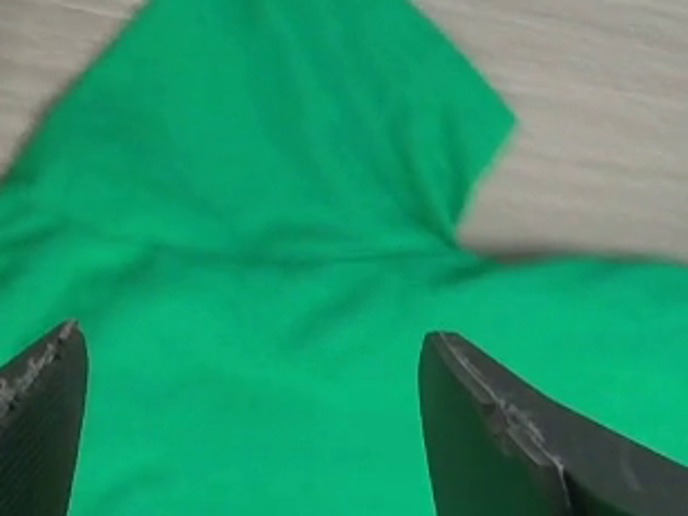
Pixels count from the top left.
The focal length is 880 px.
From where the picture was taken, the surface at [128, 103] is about 334 mm away.
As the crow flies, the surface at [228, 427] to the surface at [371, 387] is 67 mm.
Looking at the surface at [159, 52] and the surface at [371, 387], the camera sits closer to the surface at [159, 52].
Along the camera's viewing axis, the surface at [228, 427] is 375 mm out.
